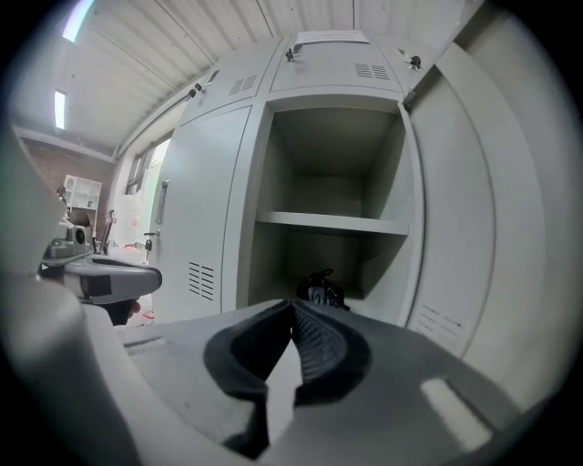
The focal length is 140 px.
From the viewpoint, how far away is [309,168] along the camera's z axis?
507 millimetres

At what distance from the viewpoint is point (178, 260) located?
9.17 inches

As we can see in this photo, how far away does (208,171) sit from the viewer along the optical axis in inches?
8.75

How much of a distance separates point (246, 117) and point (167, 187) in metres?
0.246

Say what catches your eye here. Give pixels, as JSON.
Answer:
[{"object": "umbrella", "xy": [320, 288]}]

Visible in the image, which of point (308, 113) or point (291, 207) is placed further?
point (291, 207)

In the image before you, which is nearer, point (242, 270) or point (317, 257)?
point (242, 270)

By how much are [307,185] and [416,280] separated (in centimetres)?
53.0

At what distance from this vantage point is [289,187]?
487 millimetres

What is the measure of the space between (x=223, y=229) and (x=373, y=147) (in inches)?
16.69

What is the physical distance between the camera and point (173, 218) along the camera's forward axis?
0.795 ft

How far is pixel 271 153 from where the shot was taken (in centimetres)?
28.3

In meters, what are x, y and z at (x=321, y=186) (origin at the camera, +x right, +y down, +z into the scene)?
(0.127, -0.199, 0.571)

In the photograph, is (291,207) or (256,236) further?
(291,207)

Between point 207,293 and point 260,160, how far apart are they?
0.254 meters

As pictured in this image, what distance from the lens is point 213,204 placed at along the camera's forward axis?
0.214 metres

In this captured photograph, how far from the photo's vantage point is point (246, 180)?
0.655 feet

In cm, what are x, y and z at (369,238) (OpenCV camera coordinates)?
(24.9, 2.2, 40.6)
